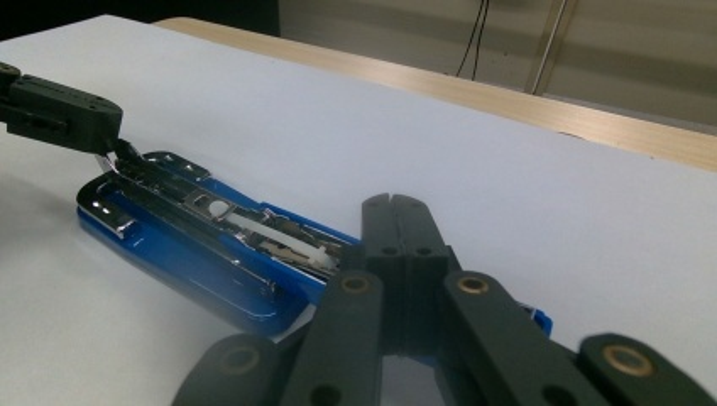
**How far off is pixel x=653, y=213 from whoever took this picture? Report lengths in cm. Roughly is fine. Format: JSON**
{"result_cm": 19}

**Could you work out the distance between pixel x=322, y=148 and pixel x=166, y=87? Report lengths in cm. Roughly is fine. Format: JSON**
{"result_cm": 17}

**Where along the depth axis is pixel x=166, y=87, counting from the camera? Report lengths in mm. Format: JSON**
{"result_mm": 307}

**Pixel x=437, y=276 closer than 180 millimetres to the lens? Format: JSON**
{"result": true}

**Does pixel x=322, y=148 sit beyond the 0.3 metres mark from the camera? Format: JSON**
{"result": false}

